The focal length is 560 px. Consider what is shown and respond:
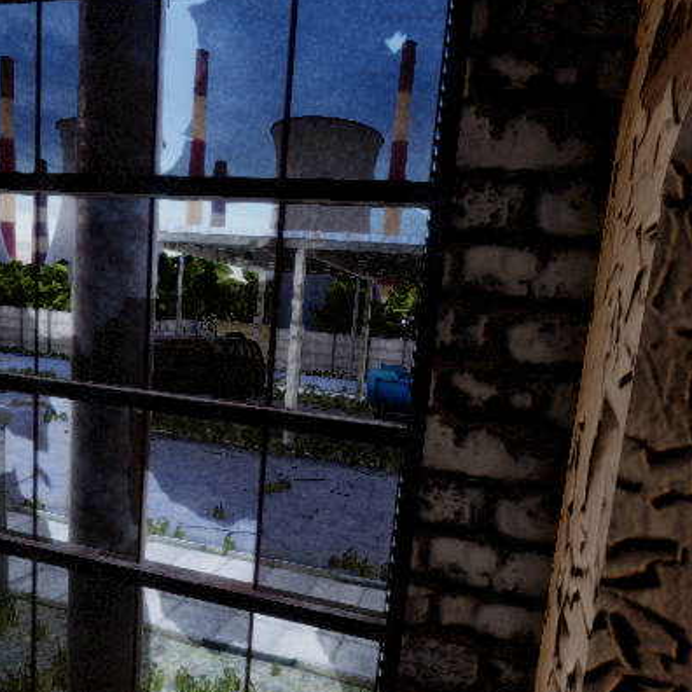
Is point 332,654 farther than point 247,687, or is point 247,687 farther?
point 332,654

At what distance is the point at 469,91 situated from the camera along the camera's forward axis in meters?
2.39

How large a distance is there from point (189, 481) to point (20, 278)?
40964 millimetres

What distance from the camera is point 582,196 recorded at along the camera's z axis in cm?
230

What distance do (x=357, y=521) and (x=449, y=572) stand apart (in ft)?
41.3

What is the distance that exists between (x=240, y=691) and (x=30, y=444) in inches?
596

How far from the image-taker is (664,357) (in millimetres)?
1511

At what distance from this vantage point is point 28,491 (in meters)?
14.4

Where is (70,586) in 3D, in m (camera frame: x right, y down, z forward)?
(-2.16, 1.90, 4.16)

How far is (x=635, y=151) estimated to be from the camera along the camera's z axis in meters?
1.92

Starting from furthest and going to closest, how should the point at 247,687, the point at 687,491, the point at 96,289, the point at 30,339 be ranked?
the point at 30,339, the point at 247,687, the point at 96,289, the point at 687,491

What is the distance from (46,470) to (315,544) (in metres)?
9.05

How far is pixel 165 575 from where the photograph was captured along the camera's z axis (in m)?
2.84

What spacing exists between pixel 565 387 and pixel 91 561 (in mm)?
2597

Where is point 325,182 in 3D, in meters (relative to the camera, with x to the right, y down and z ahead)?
(-0.09, -0.71, 2.57)

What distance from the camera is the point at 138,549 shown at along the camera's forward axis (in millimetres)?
4285

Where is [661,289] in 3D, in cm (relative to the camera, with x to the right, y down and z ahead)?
(82, -14, 151)

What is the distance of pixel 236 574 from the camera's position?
1091 centimetres

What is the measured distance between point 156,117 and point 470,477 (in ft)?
11.1

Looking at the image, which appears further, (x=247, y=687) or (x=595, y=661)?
(x=247, y=687)

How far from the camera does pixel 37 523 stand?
1244 centimetres

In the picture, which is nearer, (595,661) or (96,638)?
(595,661)

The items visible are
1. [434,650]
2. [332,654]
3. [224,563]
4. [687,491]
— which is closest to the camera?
[687,491]
